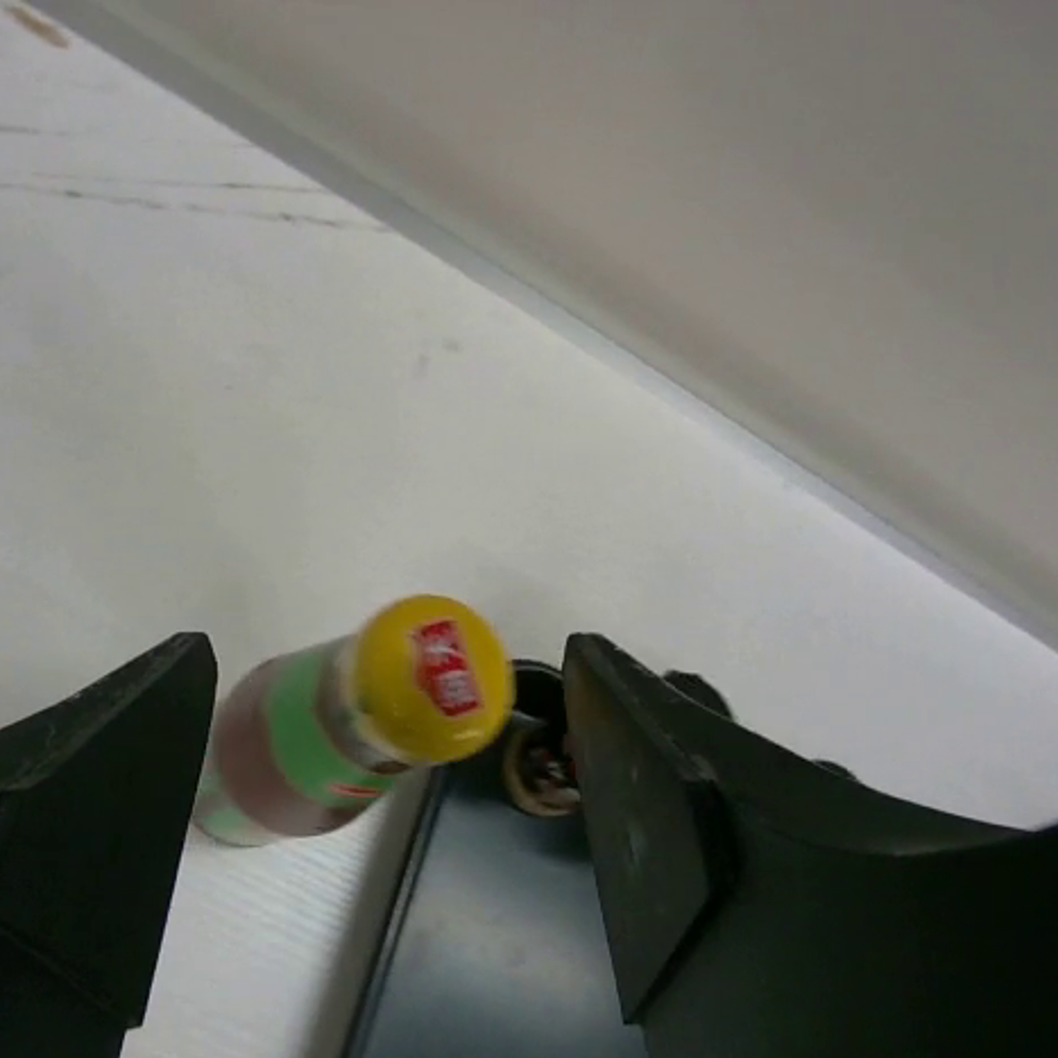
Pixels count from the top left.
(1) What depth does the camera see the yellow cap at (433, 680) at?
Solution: About 6.7 in from the camera.
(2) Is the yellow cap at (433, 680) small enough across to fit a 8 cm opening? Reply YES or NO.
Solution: YES
